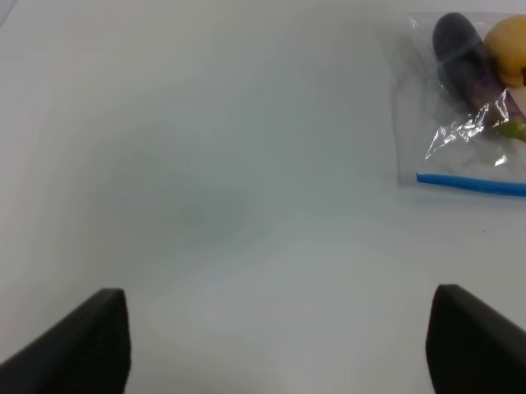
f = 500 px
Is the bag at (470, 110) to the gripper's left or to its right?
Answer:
right
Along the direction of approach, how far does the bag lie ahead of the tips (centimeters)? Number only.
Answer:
39
